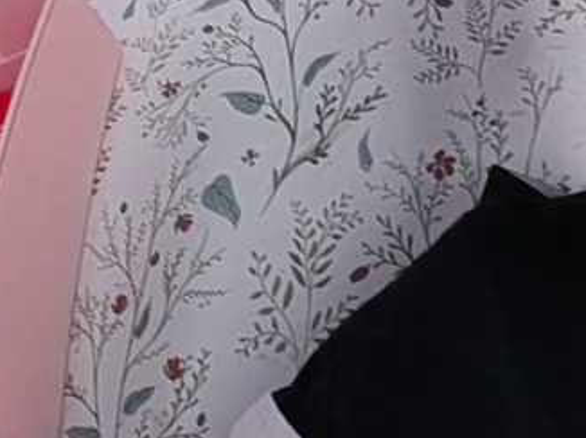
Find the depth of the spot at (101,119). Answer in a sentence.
The estimated depth of the spot at (101,119) from the camera is 37.4 cm.

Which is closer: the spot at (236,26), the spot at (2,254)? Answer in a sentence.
For the spot at (236,26) versus the spot at (2,254), closer to the camera is the spot at (2,254).

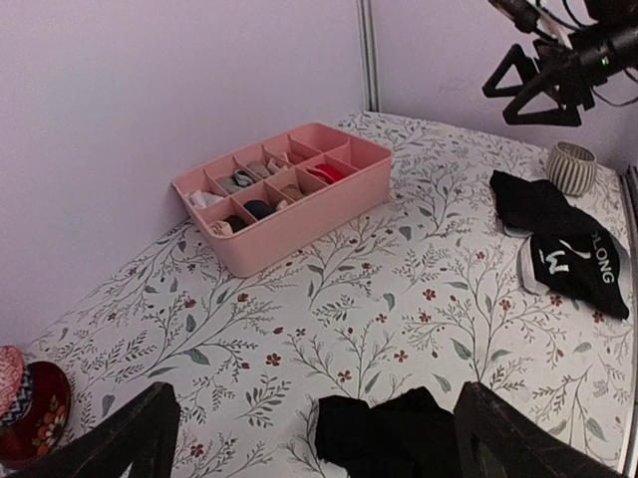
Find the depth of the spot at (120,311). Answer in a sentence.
The estimated depth of the spot at (120,311) from the camera is 42.7 cm.

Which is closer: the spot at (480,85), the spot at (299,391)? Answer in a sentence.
For the spot at (480,85) versus the spot at (299,391), closer to the camera is the spot at (299,391).

